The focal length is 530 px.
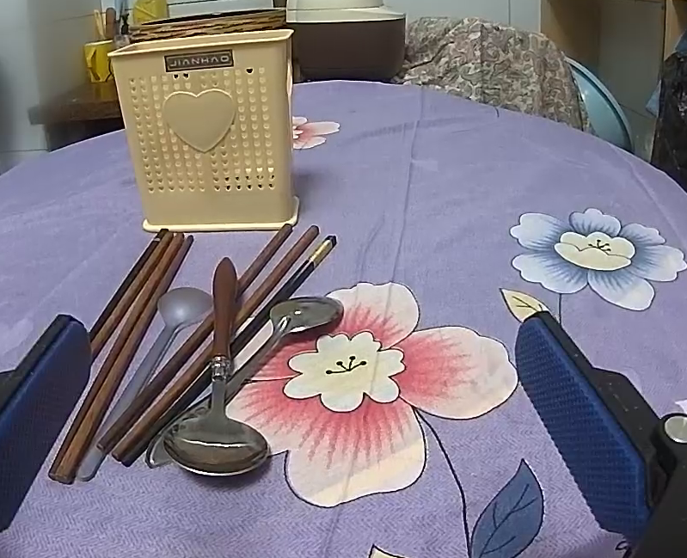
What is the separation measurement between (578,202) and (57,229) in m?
0.472

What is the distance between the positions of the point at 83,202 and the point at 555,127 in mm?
566

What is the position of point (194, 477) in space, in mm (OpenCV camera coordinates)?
(-63, 91, 218)

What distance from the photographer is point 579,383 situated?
88mm

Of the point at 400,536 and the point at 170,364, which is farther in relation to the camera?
the point at 170,364

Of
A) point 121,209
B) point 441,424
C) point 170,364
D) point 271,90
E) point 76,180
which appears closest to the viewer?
point 441,424

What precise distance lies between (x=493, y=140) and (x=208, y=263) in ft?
1.238

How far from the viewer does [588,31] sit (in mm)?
1299

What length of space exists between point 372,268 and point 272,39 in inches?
7.01

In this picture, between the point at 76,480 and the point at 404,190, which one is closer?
the point at 76,480

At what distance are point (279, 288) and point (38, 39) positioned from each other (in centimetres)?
104.0

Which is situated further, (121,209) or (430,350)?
(121,209)

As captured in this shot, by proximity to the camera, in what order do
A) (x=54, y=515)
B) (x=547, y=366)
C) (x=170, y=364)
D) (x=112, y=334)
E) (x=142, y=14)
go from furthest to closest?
(x=142, y=14) → (x=112, y=334) → (x=170, y=364) → (x=54, y=515) → (x=547, y=366)

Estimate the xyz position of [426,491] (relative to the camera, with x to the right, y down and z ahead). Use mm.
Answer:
(36, 92, 211)

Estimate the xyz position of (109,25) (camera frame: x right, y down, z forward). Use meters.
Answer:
(-0.647, -0.679, 1.229)

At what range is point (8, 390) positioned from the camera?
0.248 feet

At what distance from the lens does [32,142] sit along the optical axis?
1.063 m

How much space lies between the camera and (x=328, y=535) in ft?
0.639

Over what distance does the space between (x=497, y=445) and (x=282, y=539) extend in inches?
4.06

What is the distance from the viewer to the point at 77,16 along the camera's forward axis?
1128 mm

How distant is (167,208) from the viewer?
0.420 m

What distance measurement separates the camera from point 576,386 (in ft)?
0.291

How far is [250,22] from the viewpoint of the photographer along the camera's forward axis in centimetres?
95.5
